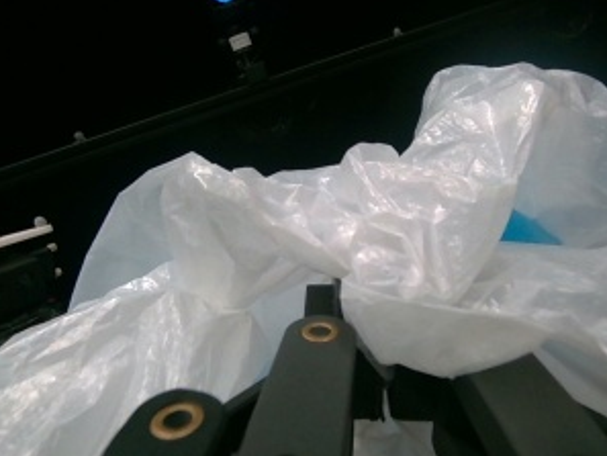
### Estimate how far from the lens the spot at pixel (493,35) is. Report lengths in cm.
99.1 centimetres

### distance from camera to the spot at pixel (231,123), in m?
0.909 metres

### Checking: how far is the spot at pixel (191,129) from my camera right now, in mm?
885 millimetres

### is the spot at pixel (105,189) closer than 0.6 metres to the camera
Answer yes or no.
No

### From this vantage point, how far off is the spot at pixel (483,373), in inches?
2.6 inches

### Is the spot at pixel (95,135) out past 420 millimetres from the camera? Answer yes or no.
Yes

